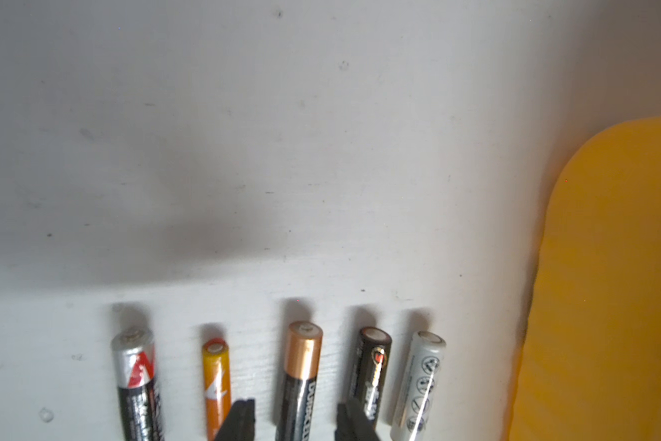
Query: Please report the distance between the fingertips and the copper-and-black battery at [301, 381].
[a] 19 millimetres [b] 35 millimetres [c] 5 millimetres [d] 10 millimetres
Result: [b] 35 millimetres
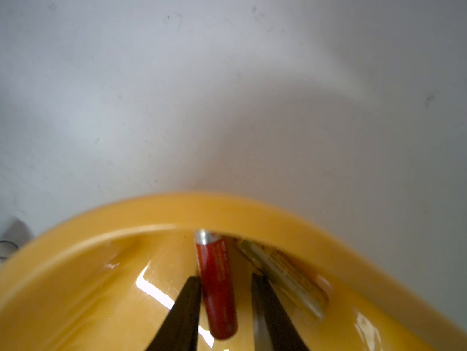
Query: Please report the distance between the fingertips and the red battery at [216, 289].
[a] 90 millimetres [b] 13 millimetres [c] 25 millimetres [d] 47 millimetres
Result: [b] 13 millimetres
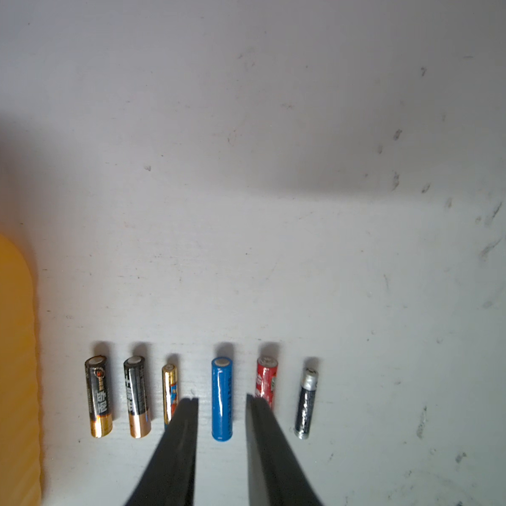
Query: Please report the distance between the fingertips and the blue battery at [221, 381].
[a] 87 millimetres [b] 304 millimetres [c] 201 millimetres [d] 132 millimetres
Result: [a] 87 millimetres
